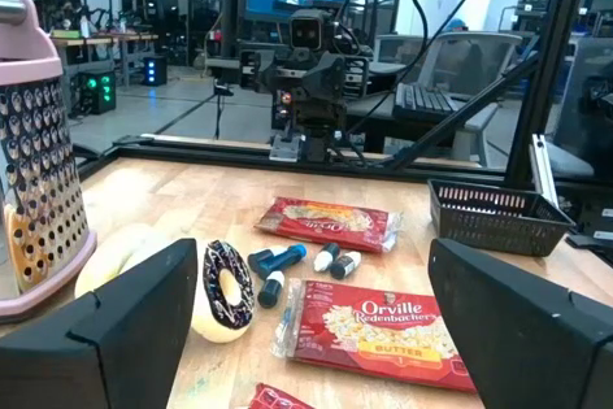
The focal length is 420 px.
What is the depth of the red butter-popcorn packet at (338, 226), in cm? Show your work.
Actual span: about 17.3 cm
Endpoints: (264, 216), (396, 234)
Span in pixels = sqrt((396 - 264)^2 + (234 - 216)^2) = 133 px
Depth = focal length * actual span / span in pixels = 420 * 17.3 / 133 = 54.6 cm
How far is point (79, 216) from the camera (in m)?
0.416
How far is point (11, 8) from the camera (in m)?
0.346
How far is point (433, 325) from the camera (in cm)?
35.3
